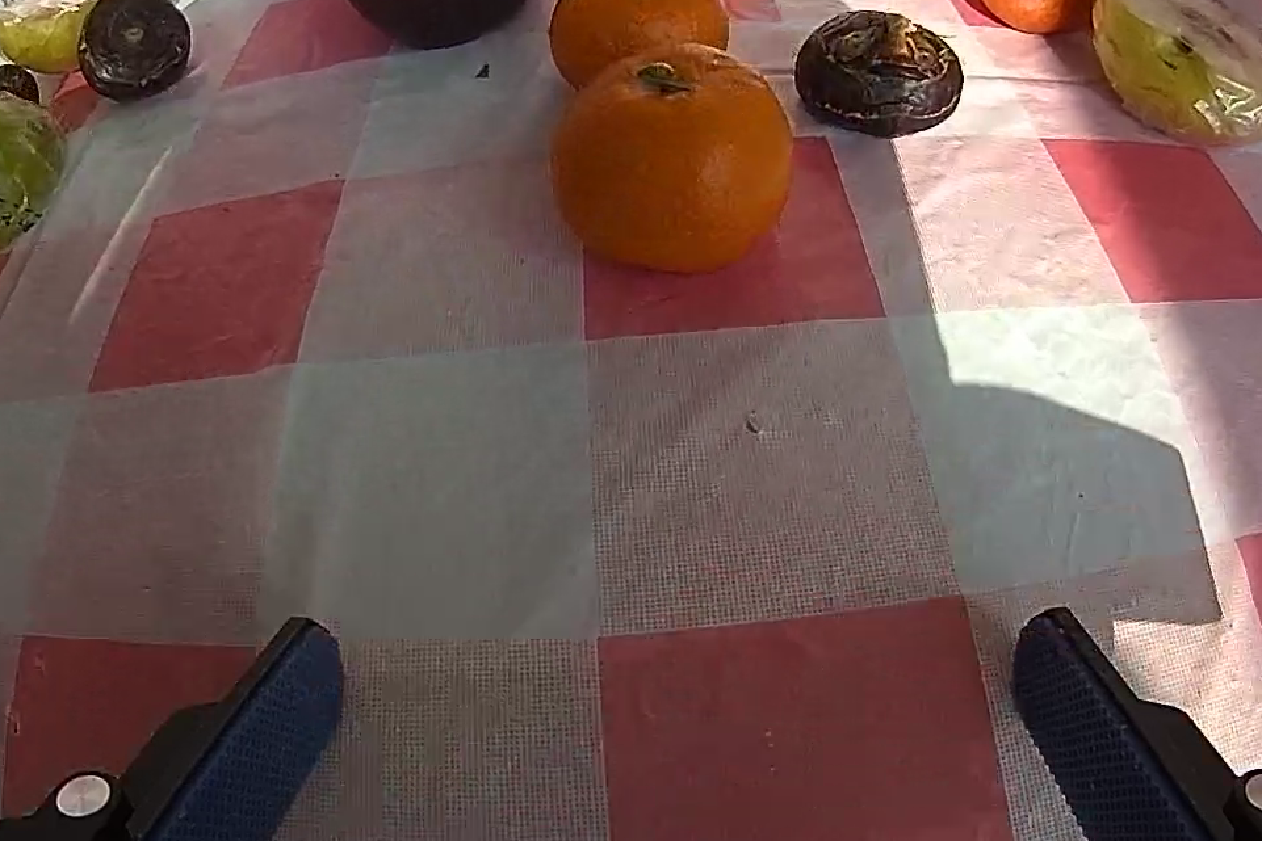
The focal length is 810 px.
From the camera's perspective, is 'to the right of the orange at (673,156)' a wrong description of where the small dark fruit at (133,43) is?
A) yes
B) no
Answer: A
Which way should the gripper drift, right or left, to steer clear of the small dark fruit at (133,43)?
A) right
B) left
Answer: A
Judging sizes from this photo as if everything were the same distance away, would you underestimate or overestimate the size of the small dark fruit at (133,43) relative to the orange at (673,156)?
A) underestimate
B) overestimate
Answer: A
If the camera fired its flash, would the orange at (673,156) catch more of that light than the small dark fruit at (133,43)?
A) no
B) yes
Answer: B
